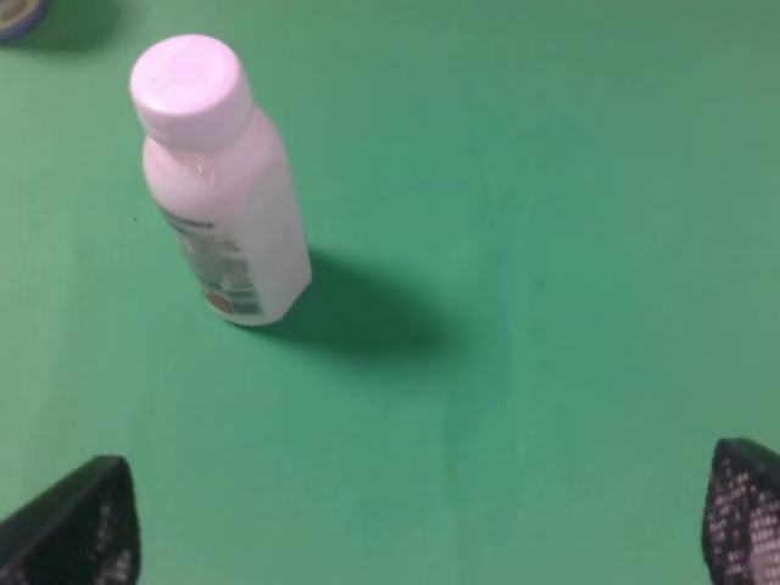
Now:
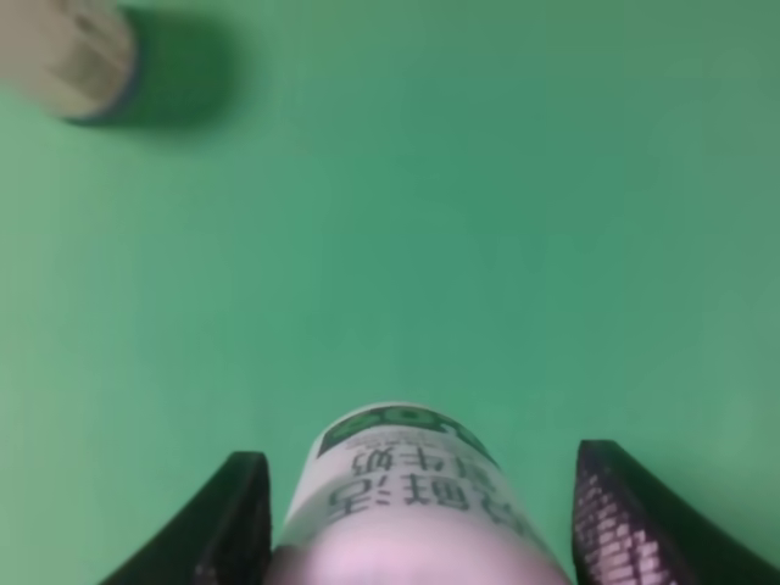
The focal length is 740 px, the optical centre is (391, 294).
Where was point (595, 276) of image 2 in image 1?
[372, 157]
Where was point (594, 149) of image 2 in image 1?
[378, 81]
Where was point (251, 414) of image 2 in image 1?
[72, 244]
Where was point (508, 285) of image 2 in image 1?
[305, 161]
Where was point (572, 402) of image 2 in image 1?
[345, 238]
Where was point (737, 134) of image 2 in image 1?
[479, 78]
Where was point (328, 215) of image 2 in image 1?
hidden
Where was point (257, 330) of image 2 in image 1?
[90, 184]
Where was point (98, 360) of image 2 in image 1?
out of view
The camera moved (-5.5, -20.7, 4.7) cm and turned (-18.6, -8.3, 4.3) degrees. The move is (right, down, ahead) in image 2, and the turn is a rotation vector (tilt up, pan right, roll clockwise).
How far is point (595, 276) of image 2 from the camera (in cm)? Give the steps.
Match in image 1: (372, 157)
Lens distortion: small
Corrected for the turn = (372, 157) rotated by (18.6, 8.3, -4.3) degrees = (463, -122)
Shift in y = -122 - 276 = -398 px
Pixels from centre = -122 - 294 = -416 px
Depth = (focal length · move down - pixels from centre · move ahead) / shift = (740 · (-20.7) - (-416) · 4.7) / (-398) = (-15318 - (-1955.2)) / (-398) = -13362.8 / (-398) = 33.6 cm
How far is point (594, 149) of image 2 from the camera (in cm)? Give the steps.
Match in image 1: (378, 81)
Lens distortion: small
Corrected for the turn = (378, 81) rotated by (18.6, 8.3, -4.3) degrees = (465, -223)
Shift in y = -223 - 149 = -372 px
Pixels from centre = -223 - 294 = -517 px
Depth = (focal length · move down - pixels from centre · move ahead) / shift = (740 · (-20.7) - (-517) · 4.7) / (-372) = (-15318 - (-2429.9)) / (-372) = -12888.1 / (-372) = 34.6 cm
